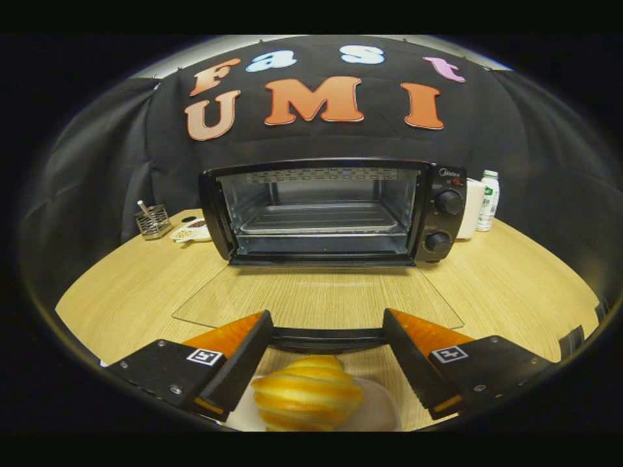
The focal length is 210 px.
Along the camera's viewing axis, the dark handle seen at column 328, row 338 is 0.150 metres out.
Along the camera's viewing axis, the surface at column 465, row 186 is 0.197 metres out.
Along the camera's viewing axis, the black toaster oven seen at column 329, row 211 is 0.367 metres out.
